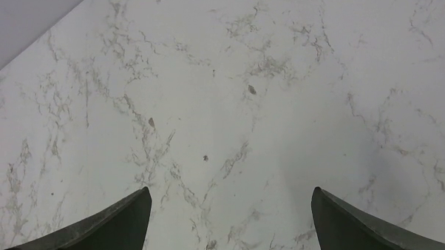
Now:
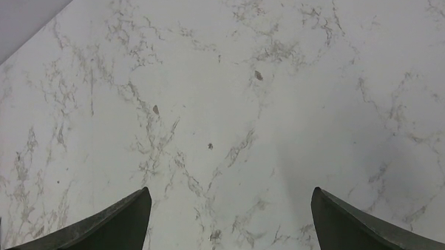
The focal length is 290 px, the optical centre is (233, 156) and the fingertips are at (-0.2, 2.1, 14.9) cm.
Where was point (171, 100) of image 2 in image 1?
[166, 112]
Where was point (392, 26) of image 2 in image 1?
[378, 45]
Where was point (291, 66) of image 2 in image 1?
[283, 81]
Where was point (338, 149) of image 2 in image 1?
[329, 160]
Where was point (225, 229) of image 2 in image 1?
[221, 240]
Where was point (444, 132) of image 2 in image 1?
[428, 144]
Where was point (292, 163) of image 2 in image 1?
[285, 174]
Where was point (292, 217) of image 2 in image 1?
[286, 227]
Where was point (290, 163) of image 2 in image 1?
[284, 175]
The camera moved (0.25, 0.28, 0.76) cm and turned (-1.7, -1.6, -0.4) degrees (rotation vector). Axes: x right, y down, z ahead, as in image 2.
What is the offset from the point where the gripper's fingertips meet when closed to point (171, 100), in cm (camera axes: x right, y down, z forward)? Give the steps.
In image 1: (166, 112)
Lens distortion: small
Without the rotation = (166, 112) rotated by (1.7, 1.6, 0.4) degrees = (175, 103)
Shift in x = 175 - 171 = 4 px, too small to triangulate
Estimated depth: about 32.2 cm
Right of the camera = (x - centre x) * depth / focal length = (171 - 233) * 32.2 / 290 = -6.9 cm
Down from the camera = (y - centre y) * depth / focal length = (100 - 156) * 32.2 / 290 = -6.2 cm
Offset = (right, down, depth) - fingertips = (-6.9, -6.2, 32.2) - (-0.2, 2.1, 14.9) = (-6.7, -8.3, 17.3) cm
Between the fingers? no
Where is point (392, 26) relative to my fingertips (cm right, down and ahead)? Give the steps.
In image 1: (378, 45)
Lens distortion: small
Without the rotation = (378, 45) rotated by (1.7, 1.6, 0.4) degrees = (391, 34)
Shift in y = 34 - 26 = 8 px, too small to triangulate
Estimated depth: about 22.0 cm
Right of the camera: about 12.2 cm
Down from the camera: about -10.0 cm
Offset = (right, down, depth) - fingertips = (12.2, -10.0, 22.0) - (-0.2, 2.1, 14.9) = (12.4, -12.1, 7.1) cm
Between the fingers? no
